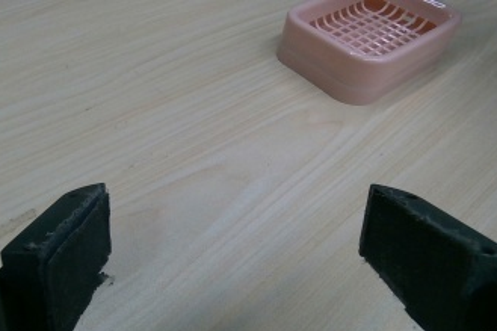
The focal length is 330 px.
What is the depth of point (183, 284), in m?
0.150
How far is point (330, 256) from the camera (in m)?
0.161
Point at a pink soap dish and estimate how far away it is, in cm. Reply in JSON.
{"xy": [384, 43], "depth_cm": 24.9}
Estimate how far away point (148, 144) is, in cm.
20.0
